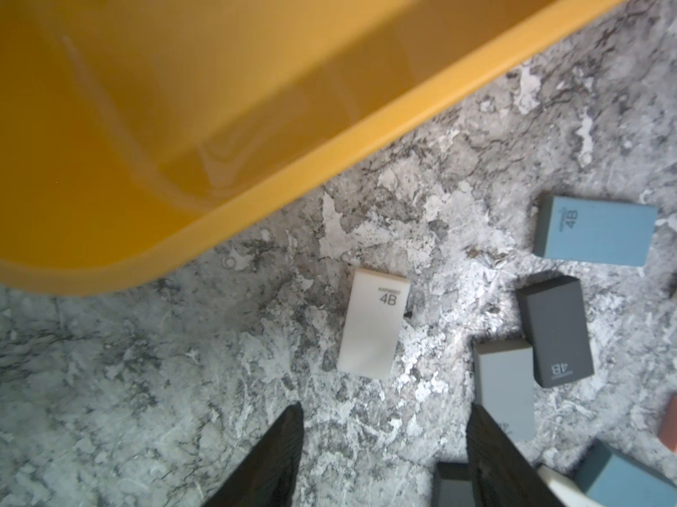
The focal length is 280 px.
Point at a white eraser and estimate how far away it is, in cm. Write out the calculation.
Pixel: (375, 324)
Edge pixels: (361, 376), (383, 273)
Size in the image = √((383 − 361)² + (376 − 273)²) = 105 px
Physical size ≈ 4.5 cm
Depth = focal length × physical size ÷ size in the image = 280 × 4.5 ÷ 105 = 12.0 cm
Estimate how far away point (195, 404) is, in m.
0.139
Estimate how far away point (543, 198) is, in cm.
12.3
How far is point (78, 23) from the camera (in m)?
0.106
